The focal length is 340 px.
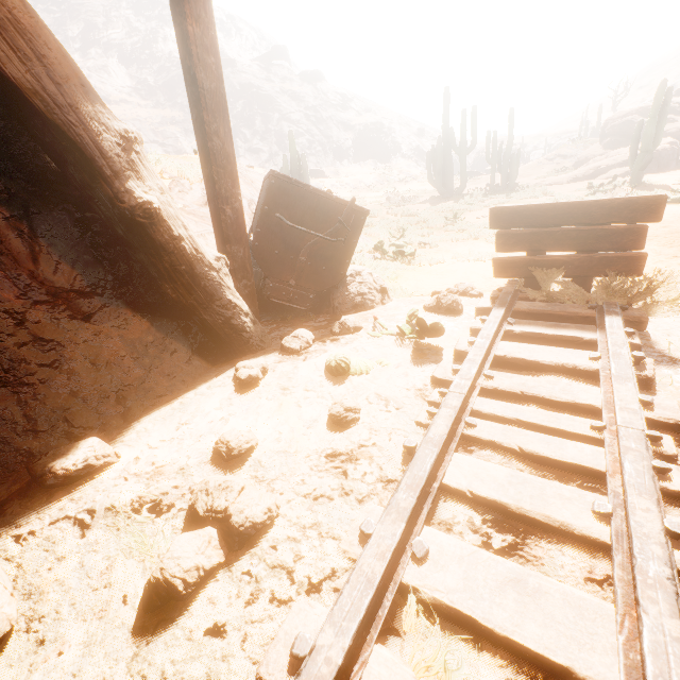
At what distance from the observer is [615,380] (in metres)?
1.72

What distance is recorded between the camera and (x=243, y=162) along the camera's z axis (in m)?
43.2

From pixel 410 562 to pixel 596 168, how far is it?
24581mm

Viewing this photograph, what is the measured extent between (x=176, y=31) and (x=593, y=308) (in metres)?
3.69

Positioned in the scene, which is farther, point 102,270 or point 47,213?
point 102,270

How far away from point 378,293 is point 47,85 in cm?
301

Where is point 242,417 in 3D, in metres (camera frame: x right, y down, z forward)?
(-0.54, 0.43, 1.90)

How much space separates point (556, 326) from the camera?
8.22 ft

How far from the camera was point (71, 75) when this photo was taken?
1597mm

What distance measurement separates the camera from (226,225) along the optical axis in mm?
2922

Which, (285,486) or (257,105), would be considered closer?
(285,486)

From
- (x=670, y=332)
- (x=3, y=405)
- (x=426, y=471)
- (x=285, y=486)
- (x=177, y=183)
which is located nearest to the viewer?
(x=426, y=471)

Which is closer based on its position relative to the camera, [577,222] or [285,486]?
[285,486]

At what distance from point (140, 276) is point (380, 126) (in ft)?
180

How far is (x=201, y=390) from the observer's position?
222cm

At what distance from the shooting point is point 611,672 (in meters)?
0.86

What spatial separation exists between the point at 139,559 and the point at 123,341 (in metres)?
1.25

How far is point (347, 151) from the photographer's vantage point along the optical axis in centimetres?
4644

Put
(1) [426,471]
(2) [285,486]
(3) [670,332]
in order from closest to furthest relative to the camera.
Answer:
(1) [426,471] → (2) [285,486] → (3) [670,332]

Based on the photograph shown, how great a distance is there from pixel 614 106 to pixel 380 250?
71.5 m

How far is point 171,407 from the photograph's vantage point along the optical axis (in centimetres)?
204

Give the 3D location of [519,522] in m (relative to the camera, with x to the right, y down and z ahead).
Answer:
(0.68, 0.69, 1.29)

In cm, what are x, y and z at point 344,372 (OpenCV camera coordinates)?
(3, 22, 226)
